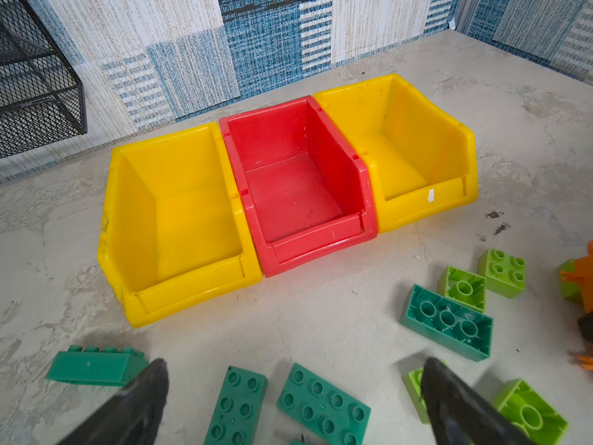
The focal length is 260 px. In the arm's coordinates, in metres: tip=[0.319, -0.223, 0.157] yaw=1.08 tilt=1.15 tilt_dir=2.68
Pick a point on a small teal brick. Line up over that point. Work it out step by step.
Small teal brick: at (434, 316)
Spot straight below the gripper: (303, 407)
Gap right in the image ≈ 0.115 m
Gap up in the image ≈ 0.060 m
Image right, in the arm's axes = (cos(yaw), sin(yaw)) = (cos(1.08), sin(1.08)) = (0.471, 0.882)
Image up, in the arm's axes = (-sin(yaw), cos(yaw)) = (-0.882, 0.471)
Move = gap right × image right + gap up × image up = 0.115 × (0.471, 0.882) + 0.060 × (-0.882, 0.471) = (0.001, 0.130) m
Goal = tip + move = (0.319, -0.223) + (0.001, 0.130) = (0.320, -0.093) m
Distance to move = √(0.001² + 0.130²) = 0.130 m
Lined up before the move (within 0.02 m)? 0.130 ≥ 0.02, so no
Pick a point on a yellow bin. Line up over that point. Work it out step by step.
Yellow bin: at (414, 146)
Spot straight below the gripper: (303, 407)
Gap right in the image ≈ 0.152 m
Gap up in the image ≈ 0.261 m
Image right, in the arm's axes = (cos(yaw), sin(yaw)) = (cos(1.08), sin(1.08)) = (0.471, 0.882)
Image up, in the arm's axes = (-sin(yaw), cos(yaw)) = (-0.882, 0.471)
Move = gap right × image right + gap up × image up = 0.152 × (0.471, 0.882) + 0.261 × (-0.882, 0.471) = (-0.159, 0.257) m
Goal = tip + move = (0.319, -0.223) + (-0.159, 0.257) = (0.160, 0.034) m
Distance to move = √((-0.159)² + 0.257²) = 0.302 m
Lined up before the move (within 0.02 m)? 0.302 ≥ 0.02, so no
